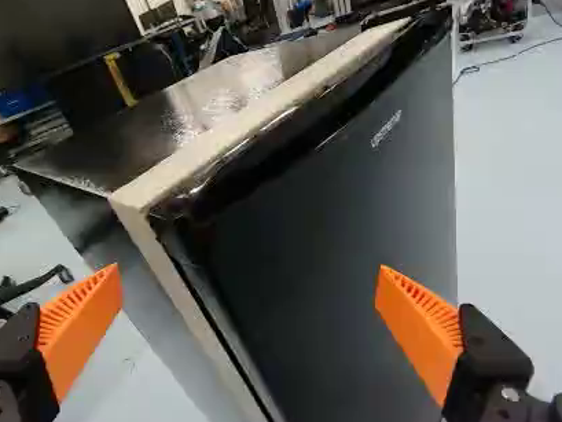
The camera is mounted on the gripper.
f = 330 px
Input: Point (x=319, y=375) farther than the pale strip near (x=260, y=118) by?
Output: Roughly 1.8 inches
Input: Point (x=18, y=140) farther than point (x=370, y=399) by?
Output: Roughly 128.0 inches
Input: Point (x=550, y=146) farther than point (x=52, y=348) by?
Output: Roughly 55.0 inches
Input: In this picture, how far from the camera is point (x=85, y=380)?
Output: Roughly 40.7 inches
